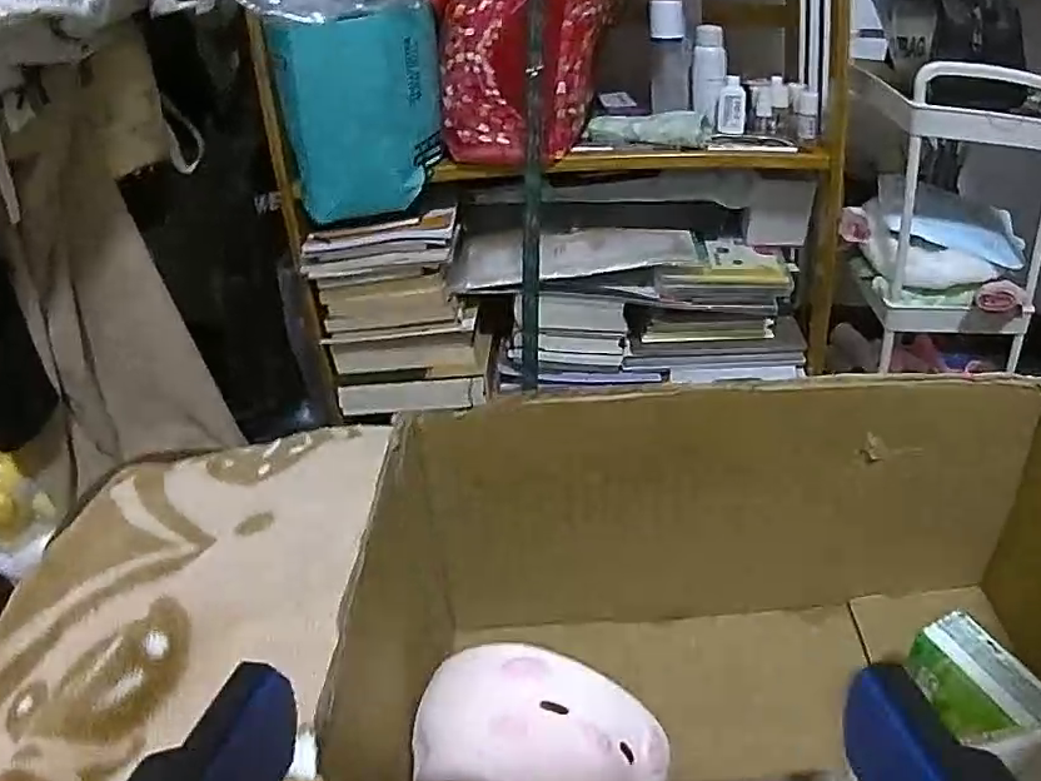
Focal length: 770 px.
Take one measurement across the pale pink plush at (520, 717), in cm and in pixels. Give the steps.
Physical span ≈ 6.8 cm
Endpoints: (416, 717), (655, 717)
Span in the image = 655 - 416 = 239 px
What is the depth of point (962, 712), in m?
0.215
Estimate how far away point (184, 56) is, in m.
0.842
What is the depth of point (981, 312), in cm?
78.0
